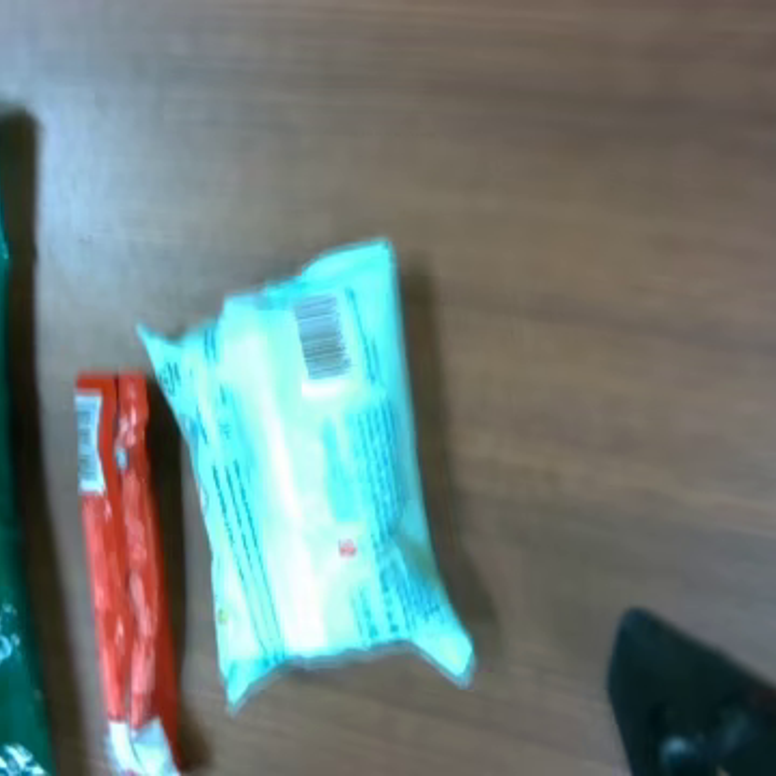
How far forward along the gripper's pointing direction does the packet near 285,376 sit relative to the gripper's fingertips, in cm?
Around 10.4 cm forward.

